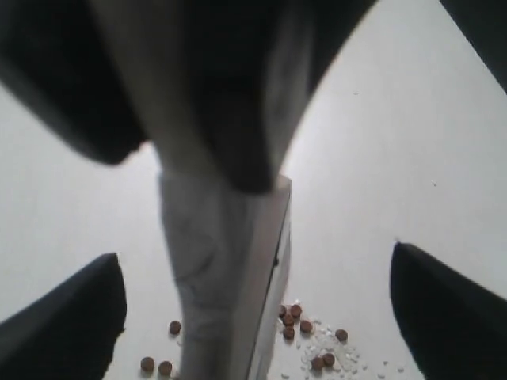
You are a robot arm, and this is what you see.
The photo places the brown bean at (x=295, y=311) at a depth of twenty-six centimetres.
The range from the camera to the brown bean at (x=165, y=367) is twenty-two centimetres.
